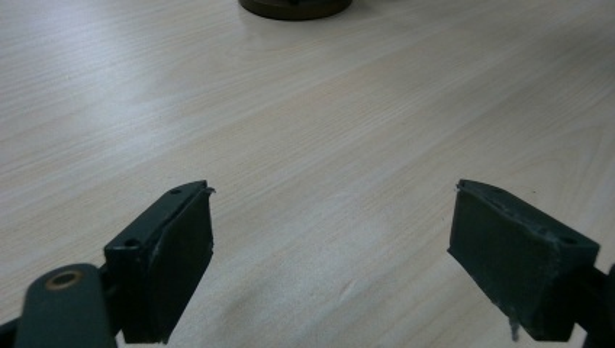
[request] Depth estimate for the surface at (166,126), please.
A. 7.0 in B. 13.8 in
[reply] A
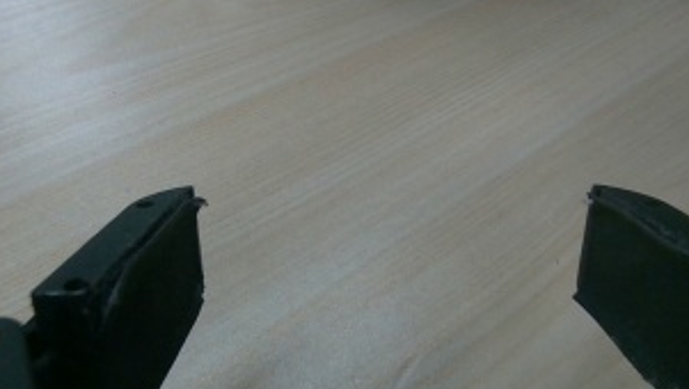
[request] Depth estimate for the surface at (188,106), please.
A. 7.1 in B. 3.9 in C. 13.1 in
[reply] A
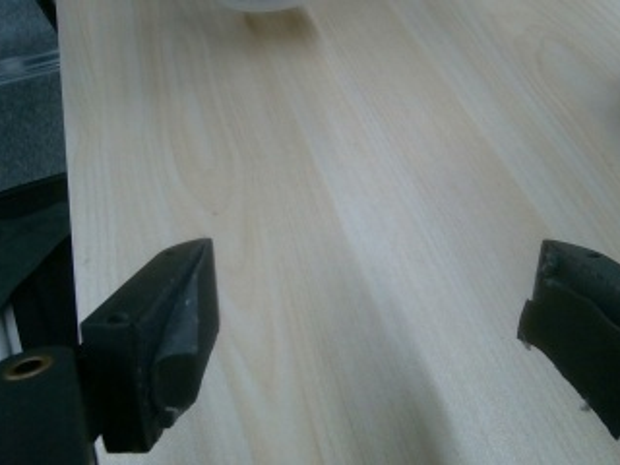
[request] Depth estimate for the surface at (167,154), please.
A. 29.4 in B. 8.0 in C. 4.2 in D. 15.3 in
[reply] B
